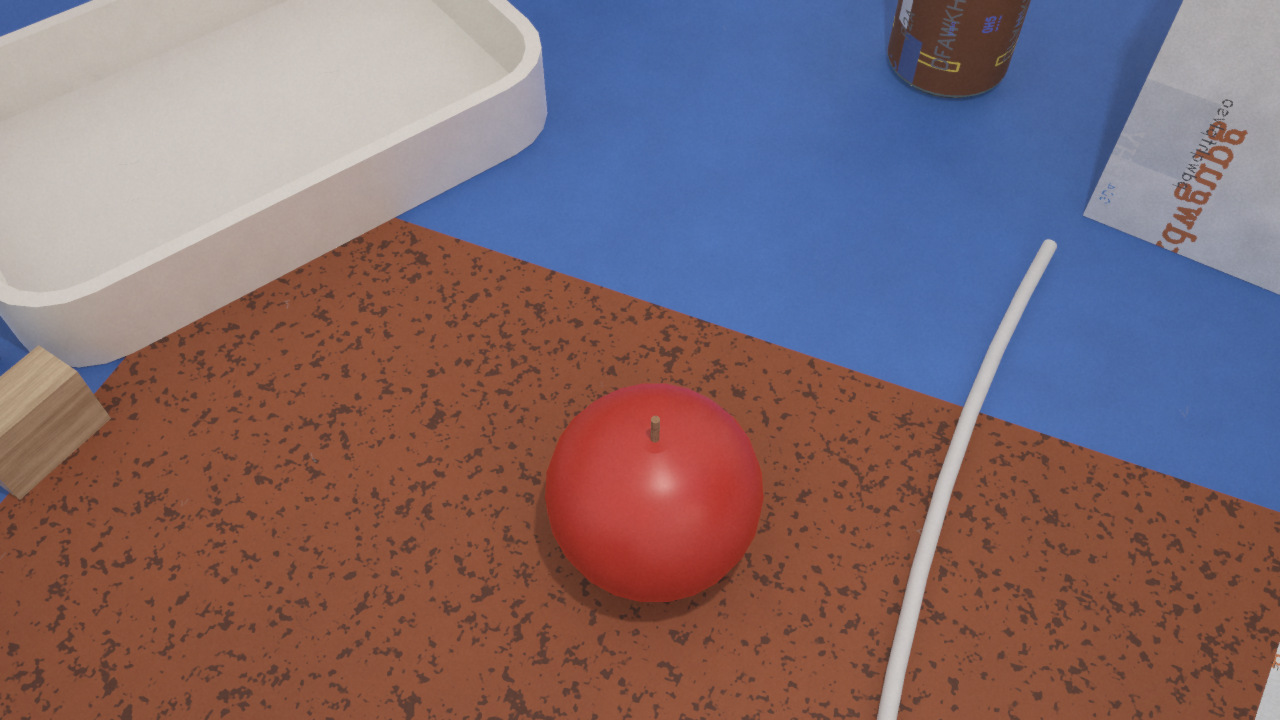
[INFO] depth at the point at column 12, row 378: 365 mm
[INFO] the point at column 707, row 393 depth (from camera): 396 mm
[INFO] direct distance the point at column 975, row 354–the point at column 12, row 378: 331 mm
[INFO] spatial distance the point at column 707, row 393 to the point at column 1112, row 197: 180 mm
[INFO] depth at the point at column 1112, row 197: 432 mm
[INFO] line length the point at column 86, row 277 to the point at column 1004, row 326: 344 mm
